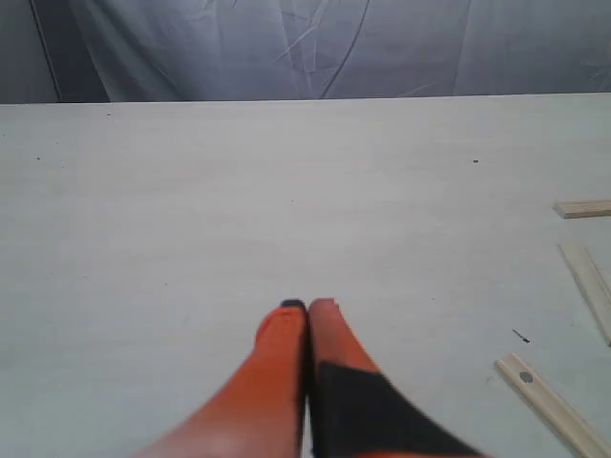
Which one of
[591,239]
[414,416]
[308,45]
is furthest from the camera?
[308,45]

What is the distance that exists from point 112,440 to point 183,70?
27.01 inches

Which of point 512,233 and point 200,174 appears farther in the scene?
point 200,174

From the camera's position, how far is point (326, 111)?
0.649 meters

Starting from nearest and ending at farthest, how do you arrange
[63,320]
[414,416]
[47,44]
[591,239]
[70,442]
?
[414,416]
[70,442]
[63,320]
[591,239]
[47,44]

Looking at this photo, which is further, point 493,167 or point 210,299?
point 493,167

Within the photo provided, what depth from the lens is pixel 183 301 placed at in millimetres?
352

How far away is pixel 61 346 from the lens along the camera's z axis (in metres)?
0.317

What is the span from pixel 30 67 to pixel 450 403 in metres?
0.937

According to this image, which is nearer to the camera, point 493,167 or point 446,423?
point 446,423

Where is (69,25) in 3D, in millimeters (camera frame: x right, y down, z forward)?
(-424, -330, 858)

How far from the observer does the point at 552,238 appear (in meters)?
0.425

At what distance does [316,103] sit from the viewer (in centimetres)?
67.0

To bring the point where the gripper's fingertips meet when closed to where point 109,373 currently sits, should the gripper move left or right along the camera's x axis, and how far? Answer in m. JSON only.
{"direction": "left", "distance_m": 0.125}

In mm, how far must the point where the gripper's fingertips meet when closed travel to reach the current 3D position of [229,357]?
211

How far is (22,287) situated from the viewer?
36.1 centimetres

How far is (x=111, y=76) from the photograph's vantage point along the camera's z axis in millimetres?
914

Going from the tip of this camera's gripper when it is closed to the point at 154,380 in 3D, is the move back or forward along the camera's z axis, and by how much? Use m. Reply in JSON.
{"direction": "forward", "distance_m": 0.179}

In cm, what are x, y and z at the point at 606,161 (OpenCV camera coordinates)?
(34.6, -5.3, 54.3)

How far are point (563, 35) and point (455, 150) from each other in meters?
0.405

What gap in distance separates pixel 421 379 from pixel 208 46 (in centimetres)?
65.4

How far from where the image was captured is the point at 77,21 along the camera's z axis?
84.0 cm

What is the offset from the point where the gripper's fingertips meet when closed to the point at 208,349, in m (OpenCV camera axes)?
(-0.066, 0.064, 0.198)

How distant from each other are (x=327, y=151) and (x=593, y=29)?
557mm

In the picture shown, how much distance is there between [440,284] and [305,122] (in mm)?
316

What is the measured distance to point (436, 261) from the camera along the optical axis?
39.5cm

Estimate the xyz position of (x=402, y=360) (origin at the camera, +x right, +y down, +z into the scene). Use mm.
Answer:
(65, 101, 313)
